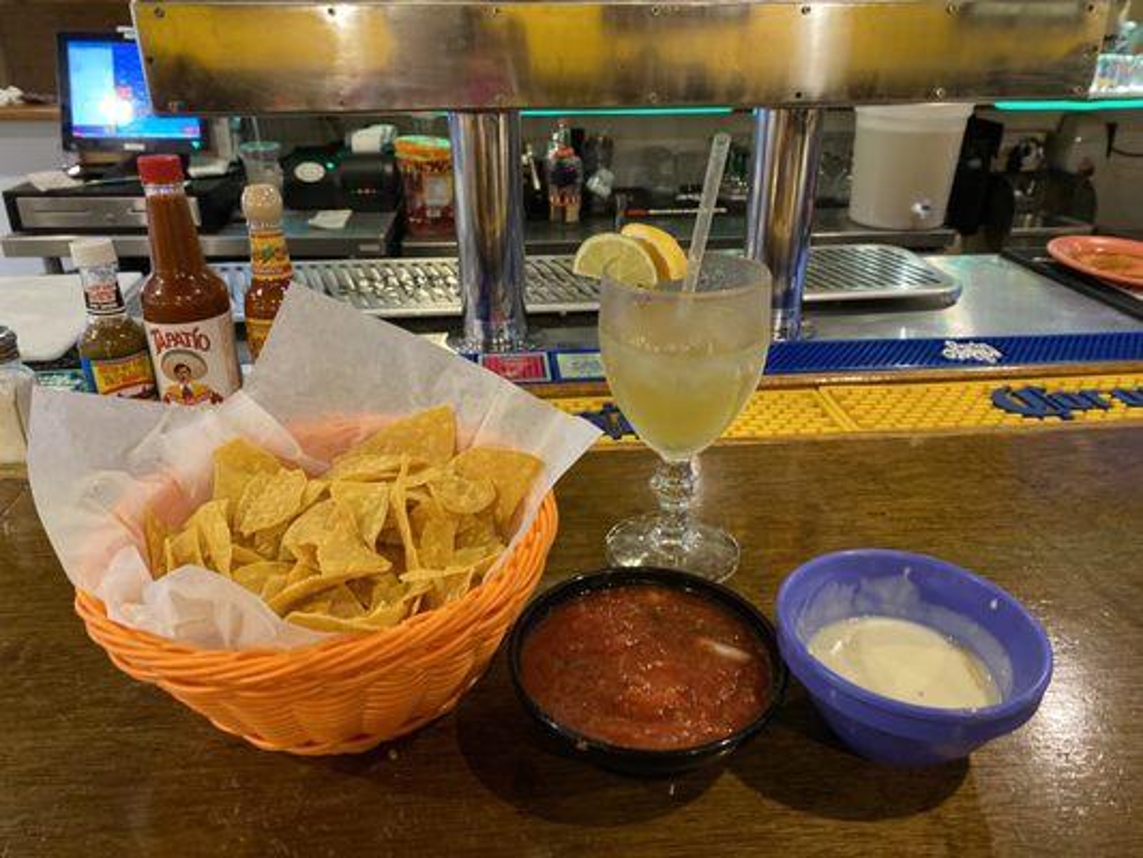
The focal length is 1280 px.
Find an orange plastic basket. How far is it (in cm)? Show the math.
Pixel: (342, 666)
Edge pixels: (123, 670), (517, 614)
Apparent span = √((517 - 123)² + (670 - 614)²) = 398 px
Physical span ≈ 17.2 cm
Depth = focal length × physical span / apparent span = 1280 × 17.2 / 398 = 55.3 cm
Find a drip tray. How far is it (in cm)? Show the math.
Pixel: (580, 297)
Edge pixels: (232, 290), (946, 277)
Apparent span = √((946 - 232)² + (290 - 277)²) = 714 px
Physical span ≈ 73.4 cm
Depth = focal length × physical span / apparent span = 1280 × 73.4 / 714 = 131.6 cm
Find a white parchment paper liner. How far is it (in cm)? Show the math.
Pixel: (273, 400)
Edge pixels: (46, 528), (500, 378)
Apparent span = √((500 - 46)² + (528 - 378)²) = 478 px
Physical span ≈ 25.2 cm
Depth = focal length × physical span / apparent span = 1280 × 25.2 / 478 = 67.5 cm
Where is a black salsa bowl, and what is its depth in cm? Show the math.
Pixel: (646, 756)
Edge pixels: (509, 651), (783, 693)
Apparent span = √((783 - 509)² + (693 - 651)²) = 277 px
Physical span ≈ 12.2 cm
Depth = focal length × physical span / apparent span = 1280 × 12.2 / 277 = 56.4 cm
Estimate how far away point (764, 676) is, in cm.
60.2
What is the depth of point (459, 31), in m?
0.943
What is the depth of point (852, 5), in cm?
94.4
